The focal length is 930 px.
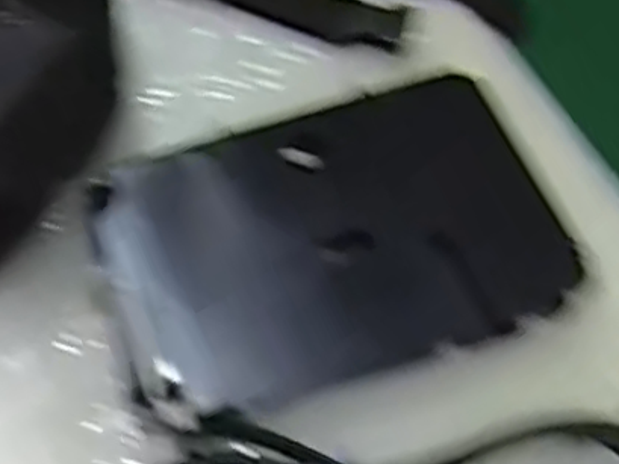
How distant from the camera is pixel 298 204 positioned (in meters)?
0.390

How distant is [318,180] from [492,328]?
0.311ft

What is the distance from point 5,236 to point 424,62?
20.4 centimetres

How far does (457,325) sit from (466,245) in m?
0.036

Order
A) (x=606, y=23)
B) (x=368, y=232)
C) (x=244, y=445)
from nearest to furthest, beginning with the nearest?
(x=244, y=445)
(x=368, y=232)
(x=606, y=23)

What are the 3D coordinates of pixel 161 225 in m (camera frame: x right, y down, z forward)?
(-0.062, -0.003, 0.388)

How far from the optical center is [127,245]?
0.391m

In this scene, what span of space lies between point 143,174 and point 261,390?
0.108 m

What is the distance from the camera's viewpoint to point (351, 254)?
0.381 m

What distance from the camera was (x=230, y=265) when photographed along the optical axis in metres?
0.382

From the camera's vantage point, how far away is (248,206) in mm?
390

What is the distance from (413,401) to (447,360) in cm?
2.2

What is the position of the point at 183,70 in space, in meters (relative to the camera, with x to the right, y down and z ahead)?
(-0.062, -0.079, 0.451)

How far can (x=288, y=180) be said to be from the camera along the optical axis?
1.300 ft

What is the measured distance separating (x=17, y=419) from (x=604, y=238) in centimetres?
25.5

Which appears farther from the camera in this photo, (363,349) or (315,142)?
(315,142)

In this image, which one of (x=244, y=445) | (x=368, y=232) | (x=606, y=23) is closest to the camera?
(x=244, y=445)

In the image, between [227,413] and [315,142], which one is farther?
[315,142]

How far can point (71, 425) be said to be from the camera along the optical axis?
14.39 inches

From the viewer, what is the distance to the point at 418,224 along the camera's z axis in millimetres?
388

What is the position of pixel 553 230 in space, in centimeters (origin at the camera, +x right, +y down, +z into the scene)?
(10.2, -0.1, 39.6)

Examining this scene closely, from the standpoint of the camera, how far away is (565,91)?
2.791 ft

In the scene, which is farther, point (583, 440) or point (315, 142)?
point (315, 142)
